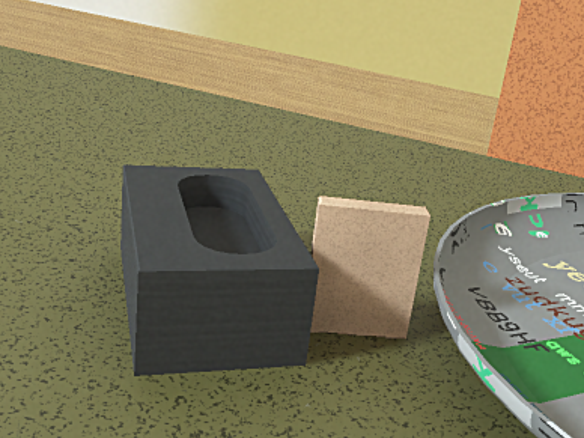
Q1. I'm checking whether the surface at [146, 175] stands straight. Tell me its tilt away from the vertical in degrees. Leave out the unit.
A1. 90

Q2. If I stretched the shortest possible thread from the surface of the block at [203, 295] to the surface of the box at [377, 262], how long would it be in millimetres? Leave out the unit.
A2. 4

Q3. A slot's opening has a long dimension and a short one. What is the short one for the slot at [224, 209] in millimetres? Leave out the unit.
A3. 27

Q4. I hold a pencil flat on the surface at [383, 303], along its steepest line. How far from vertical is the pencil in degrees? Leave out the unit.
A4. 0

